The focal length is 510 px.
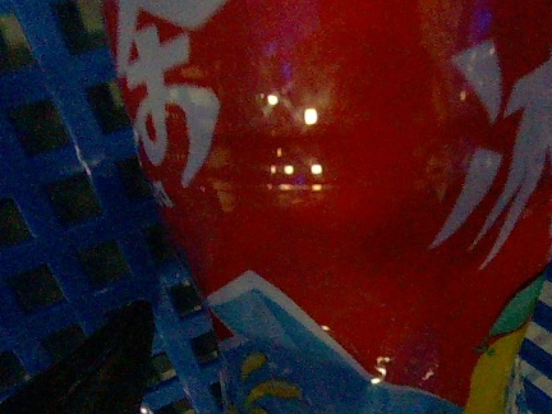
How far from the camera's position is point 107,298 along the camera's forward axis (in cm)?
10.4

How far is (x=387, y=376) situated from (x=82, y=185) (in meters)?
0.064

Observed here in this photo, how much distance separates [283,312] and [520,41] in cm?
3.9

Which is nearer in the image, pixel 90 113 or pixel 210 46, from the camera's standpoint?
pixel 210 46

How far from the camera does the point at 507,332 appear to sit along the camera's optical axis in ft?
0.211

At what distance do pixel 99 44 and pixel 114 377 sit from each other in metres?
0.056

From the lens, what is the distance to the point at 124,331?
0.090 metres

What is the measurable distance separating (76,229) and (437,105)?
0.073m

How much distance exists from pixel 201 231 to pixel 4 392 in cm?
7.1

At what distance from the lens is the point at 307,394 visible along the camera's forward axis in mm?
67

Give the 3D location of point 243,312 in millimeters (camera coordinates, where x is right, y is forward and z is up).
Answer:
(-4, 64, -13)

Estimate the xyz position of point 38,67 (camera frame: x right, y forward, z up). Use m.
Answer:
(-0.039, 0.086, 0.023)

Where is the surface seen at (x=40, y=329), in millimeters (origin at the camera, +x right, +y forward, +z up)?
(-46, 102, -24)

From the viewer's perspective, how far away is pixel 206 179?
0.057 metres

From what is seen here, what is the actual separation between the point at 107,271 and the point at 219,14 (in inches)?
2.66

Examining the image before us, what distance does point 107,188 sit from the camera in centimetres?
9.7

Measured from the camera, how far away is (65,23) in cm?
8.5

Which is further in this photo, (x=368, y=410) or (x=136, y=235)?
(x=136, y=235)

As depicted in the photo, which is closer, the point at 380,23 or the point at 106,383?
the point at 380,23

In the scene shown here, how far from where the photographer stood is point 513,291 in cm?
6.1

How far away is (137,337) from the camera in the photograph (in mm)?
95
